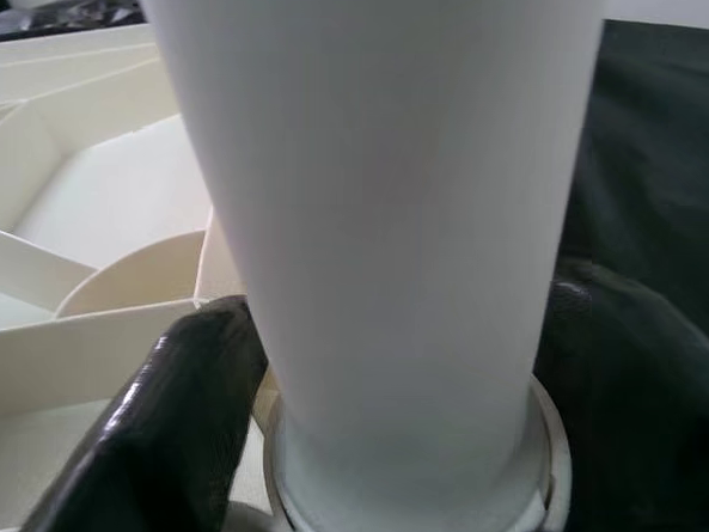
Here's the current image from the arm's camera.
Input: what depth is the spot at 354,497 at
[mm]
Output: Roughly 69mm
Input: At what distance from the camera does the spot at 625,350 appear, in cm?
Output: Roughly 6.3cm
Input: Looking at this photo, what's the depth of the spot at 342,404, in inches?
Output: Roughly 2.4in
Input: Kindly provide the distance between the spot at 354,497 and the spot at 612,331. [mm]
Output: Roughly 42mm
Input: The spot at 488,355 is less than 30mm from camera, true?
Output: No
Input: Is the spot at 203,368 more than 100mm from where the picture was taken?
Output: No
